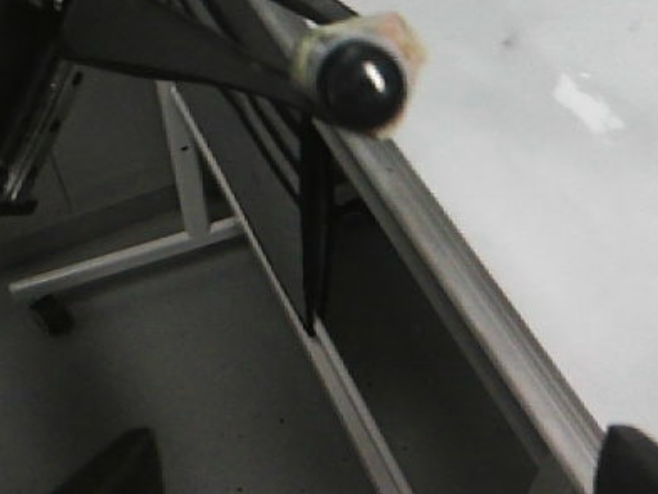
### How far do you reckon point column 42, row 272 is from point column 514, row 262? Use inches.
Approx. 45.8 in

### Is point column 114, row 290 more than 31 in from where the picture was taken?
Yes

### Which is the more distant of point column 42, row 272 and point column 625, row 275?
Point column 42, row 272

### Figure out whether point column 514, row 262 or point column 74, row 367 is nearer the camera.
Point column 514, row 262

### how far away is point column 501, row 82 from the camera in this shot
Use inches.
Approx. 13.2 in

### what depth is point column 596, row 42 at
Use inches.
Approx. 12.1 in

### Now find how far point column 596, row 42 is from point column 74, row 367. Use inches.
Approx. 46.0 in

